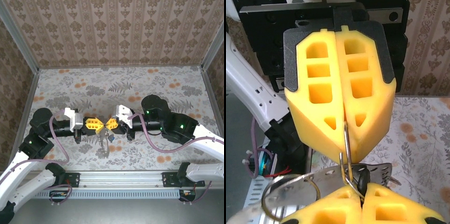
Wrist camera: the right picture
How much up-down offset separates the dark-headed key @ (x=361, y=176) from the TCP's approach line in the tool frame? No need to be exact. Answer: 1 cm up
